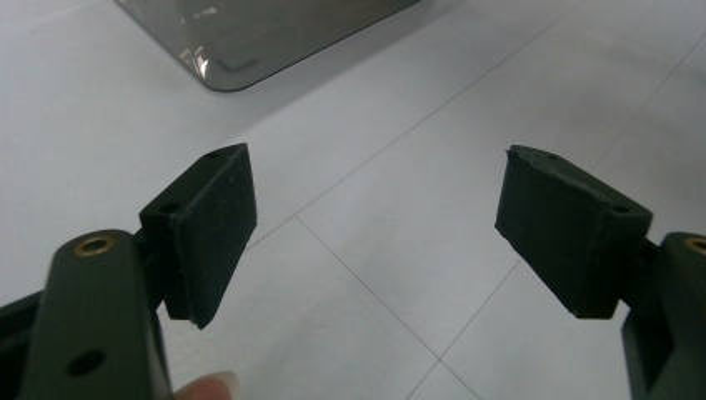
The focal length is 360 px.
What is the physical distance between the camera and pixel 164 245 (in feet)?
0.246

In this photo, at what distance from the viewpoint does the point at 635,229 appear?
74 mm

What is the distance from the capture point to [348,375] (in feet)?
0.473

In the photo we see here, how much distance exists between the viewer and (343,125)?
0.219 m

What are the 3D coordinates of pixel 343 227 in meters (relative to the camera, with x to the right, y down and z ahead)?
(-0.005, 0.014, 0.181)

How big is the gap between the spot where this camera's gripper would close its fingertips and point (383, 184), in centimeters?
9.1

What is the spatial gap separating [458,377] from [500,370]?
0.72 inches

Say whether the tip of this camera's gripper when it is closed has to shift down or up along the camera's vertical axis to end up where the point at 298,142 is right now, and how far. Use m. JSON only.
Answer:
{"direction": "up", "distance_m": 0.029}

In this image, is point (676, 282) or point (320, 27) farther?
point (320, 27)

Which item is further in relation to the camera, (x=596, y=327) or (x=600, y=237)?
(x=596, y=327)

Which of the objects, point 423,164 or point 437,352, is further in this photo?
point 423,164

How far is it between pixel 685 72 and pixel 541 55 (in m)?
0.115

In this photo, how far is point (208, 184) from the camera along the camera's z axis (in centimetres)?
8.3

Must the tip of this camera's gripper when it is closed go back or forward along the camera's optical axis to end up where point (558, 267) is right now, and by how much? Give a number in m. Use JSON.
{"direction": "back", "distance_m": 0.021}

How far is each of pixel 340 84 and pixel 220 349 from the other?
0.172 m

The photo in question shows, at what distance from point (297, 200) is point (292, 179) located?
0.047 ft

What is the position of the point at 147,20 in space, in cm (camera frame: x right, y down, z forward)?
(-14.9, -13.0, 26.0)

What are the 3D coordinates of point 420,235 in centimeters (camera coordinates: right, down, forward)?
(3.4, 1.8, 18.2)

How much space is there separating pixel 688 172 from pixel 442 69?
0.167 meters

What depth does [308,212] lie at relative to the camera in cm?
18.4

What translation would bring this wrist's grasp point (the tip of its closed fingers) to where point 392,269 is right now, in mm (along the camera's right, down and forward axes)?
(14, 37, 63)

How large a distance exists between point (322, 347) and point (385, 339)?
0.027 meters

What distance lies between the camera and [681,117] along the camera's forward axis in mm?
249

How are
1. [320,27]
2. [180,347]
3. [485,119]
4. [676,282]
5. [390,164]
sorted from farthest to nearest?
[320,27] → [485,119] → [390,164] → [180,347] → [676,282]

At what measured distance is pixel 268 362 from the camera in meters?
0.144

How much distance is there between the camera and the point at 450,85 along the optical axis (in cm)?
24.7

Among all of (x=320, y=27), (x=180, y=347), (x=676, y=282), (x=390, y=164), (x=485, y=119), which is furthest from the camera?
(x=320, y=27)
